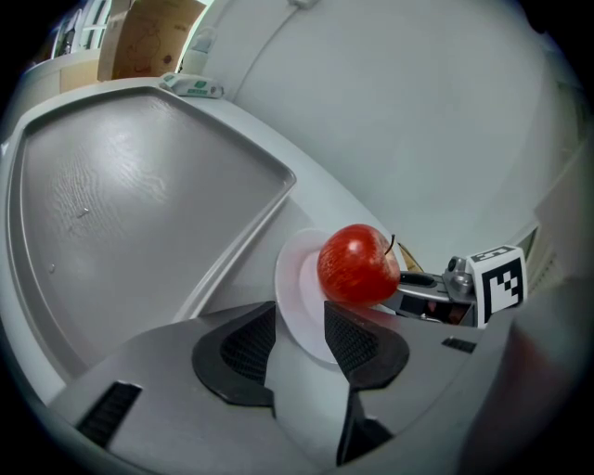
Point to the apple. (Use "none" if it's out of view.)
(359, 264)
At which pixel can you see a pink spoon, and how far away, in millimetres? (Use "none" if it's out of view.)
none
is the plate seen at (290, 300) closer than 200 millimeters to the camera
(Use "none" if it's out of view.)
yes
